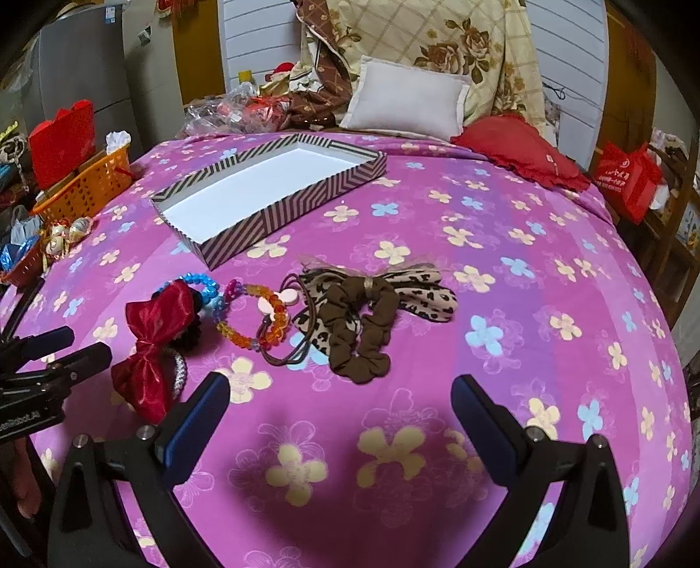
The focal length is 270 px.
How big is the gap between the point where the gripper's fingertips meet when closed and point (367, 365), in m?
0.05

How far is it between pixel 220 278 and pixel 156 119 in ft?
5.84

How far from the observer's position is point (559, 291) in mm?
233

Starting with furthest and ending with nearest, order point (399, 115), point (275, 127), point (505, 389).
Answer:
point (275, 127) > point (399, 115) > point (505, 389)

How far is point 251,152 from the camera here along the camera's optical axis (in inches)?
16.86

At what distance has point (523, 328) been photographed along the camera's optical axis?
204 mm

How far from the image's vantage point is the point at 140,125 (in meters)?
1.14

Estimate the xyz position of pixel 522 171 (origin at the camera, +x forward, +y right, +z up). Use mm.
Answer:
(468, 435, 303)

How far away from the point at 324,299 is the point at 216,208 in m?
0.25

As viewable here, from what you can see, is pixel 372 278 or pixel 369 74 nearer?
pixel 372 278

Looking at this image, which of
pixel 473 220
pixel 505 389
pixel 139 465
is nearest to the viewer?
pixel 139 465

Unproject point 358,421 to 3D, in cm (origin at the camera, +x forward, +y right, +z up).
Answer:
(16.1, 1.3, -8.0)

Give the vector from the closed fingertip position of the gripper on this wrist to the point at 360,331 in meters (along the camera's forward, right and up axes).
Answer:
(0.066, 0.015, 0.013)

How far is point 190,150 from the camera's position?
2.066ft

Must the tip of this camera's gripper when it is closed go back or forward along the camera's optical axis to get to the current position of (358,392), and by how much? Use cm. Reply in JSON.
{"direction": "forward", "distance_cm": 4.6}

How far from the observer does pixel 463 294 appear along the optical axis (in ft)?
0.77

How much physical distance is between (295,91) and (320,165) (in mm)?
604

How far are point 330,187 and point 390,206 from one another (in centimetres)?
8.3

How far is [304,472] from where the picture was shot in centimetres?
13.9

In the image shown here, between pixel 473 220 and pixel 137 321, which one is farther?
pixel 473 220

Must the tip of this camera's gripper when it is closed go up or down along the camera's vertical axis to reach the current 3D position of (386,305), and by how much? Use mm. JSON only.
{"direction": "up", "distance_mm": 32}

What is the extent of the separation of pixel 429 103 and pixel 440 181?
53.2 cm

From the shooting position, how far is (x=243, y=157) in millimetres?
422

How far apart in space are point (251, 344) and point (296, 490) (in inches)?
4.36

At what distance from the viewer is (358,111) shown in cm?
74.4

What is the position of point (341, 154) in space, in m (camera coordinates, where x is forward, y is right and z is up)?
(0.443, 0.006, 0.267)

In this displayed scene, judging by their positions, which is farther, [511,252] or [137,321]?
[511,252]
